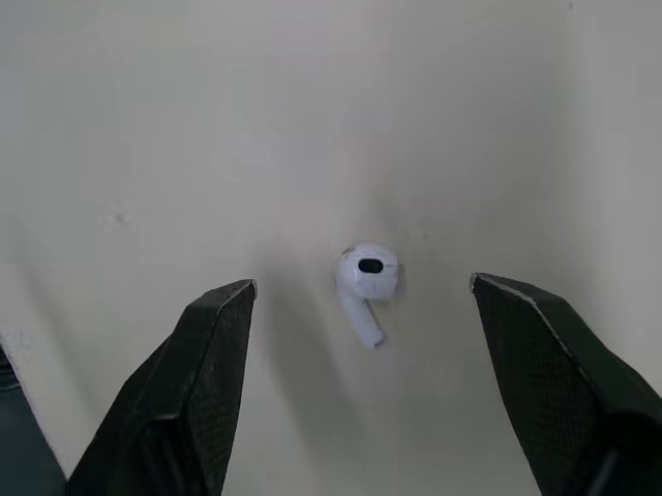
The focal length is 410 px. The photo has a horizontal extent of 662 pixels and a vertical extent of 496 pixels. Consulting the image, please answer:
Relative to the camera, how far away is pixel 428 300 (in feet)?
0.364

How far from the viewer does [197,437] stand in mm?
62

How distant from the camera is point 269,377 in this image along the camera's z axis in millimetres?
120

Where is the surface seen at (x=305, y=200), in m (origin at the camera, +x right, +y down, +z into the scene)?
(-0.007, -0.014, 0.110)

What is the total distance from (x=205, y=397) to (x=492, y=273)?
0.262 feet

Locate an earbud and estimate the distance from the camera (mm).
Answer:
(364,274), 108 mm

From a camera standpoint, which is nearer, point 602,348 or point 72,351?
point 602,348

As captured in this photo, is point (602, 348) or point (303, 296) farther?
point (303, 296)

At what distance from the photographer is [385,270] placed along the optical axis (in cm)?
10.8

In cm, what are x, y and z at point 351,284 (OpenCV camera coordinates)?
(0.5, 0.9, 10.9)

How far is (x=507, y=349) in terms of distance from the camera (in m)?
0.081

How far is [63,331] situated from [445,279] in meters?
0.120

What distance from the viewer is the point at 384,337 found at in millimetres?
114

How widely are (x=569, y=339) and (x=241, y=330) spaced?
0.064 metres

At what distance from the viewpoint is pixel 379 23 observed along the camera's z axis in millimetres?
100

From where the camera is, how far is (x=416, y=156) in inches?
4.16

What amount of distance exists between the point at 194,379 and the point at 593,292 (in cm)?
10.5
